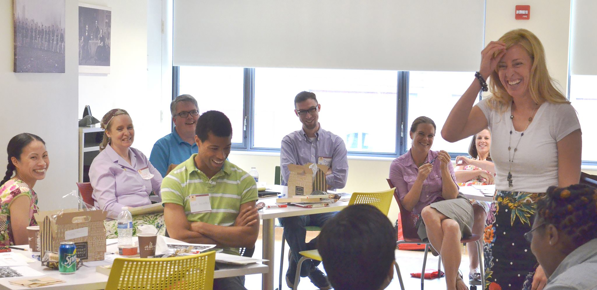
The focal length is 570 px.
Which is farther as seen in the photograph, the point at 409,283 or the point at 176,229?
the point at 409,283

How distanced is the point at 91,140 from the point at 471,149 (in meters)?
3.69

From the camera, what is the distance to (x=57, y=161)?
4656mm

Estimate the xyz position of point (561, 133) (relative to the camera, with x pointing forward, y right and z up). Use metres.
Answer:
(2.14, 0.99, 0.04)

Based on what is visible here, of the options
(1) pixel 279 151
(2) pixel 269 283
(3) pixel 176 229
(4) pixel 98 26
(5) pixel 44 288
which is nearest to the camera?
(5) pixel 44 288

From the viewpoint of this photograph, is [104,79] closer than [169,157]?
No

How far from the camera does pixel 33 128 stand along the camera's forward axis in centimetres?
434

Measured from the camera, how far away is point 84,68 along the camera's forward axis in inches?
227

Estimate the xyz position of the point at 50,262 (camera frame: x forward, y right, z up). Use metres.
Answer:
(2.32, -1.01, -0.48)

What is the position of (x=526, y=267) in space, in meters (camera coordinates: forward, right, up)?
(2.23, 0.90, -0.48)

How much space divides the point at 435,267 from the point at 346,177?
155 centimetres

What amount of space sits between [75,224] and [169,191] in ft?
1.70

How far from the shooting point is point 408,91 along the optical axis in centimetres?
685

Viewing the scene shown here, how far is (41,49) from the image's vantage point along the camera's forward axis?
14.3 feet

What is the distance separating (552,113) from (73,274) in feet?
6.50

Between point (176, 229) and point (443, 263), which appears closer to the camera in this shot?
point (176, 229)

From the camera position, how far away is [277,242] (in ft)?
21.2

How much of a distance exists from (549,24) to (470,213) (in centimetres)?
304

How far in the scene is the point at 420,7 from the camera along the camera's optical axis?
255 inches

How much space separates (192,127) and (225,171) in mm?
1699

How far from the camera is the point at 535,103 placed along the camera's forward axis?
223 centimetres

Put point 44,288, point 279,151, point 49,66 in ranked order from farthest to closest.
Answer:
point 279,151 → point 49,66 → point 44,288

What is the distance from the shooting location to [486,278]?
2.36 metres
